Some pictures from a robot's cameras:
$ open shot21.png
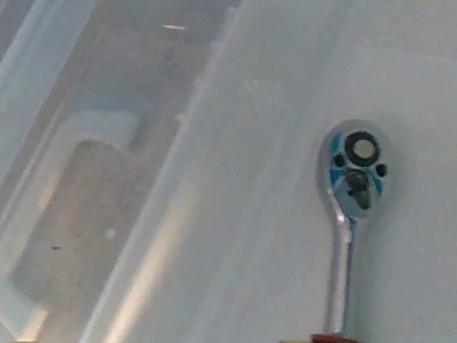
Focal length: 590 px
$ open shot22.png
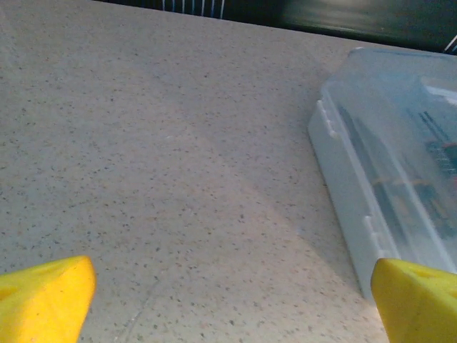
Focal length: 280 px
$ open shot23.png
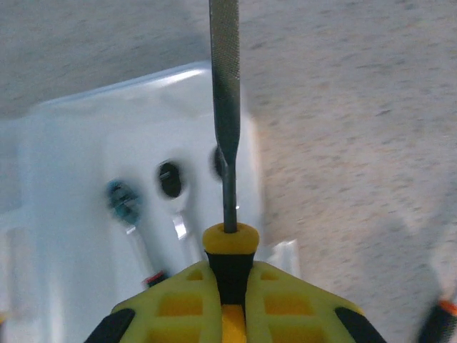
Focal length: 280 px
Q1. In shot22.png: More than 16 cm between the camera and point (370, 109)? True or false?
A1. True

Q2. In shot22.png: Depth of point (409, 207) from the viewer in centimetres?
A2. 24.5

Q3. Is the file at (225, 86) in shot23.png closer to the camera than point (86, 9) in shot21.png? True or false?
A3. True

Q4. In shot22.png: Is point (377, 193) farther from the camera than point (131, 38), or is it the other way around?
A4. point (131, 38)

